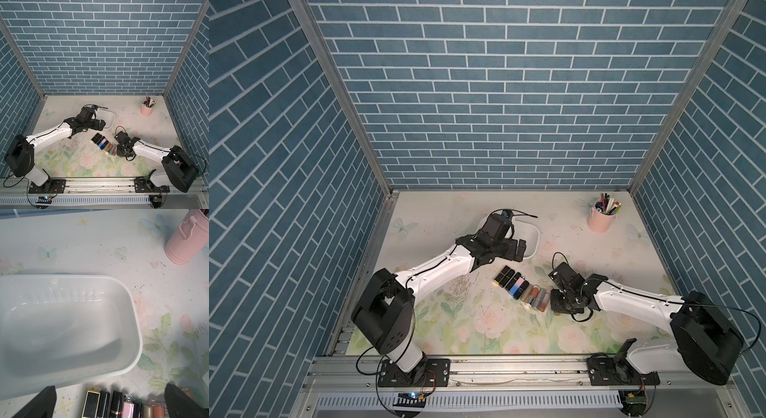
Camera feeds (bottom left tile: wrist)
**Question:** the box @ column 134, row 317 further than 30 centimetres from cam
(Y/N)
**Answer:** N.

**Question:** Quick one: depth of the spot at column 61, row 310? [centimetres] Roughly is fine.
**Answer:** 25 centimetres.

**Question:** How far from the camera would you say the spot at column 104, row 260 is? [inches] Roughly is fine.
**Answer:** 13 inches.

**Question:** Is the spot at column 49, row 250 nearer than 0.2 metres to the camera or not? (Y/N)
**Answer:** N.

